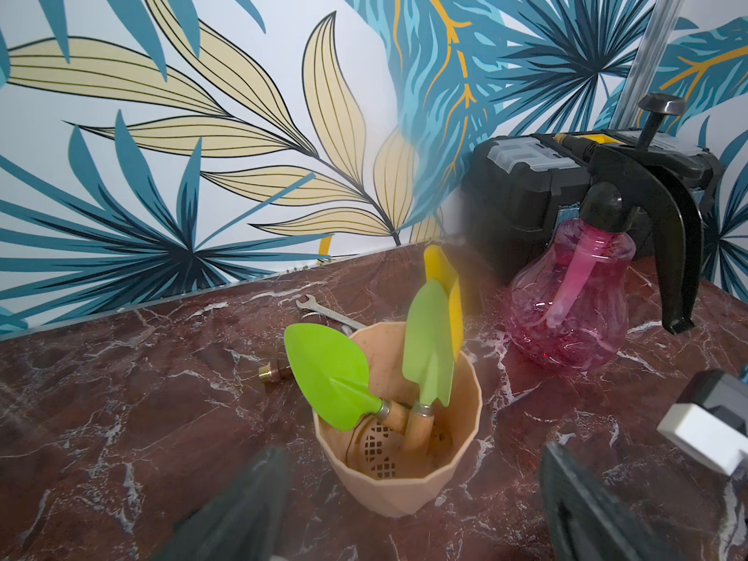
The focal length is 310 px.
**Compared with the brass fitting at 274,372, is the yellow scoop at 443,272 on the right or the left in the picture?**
right

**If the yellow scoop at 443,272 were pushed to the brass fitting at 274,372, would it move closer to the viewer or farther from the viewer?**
farther

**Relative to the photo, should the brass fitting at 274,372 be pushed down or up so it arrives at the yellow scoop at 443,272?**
up

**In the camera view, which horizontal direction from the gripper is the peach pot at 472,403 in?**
right

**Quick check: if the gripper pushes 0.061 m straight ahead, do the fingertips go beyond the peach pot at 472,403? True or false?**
false

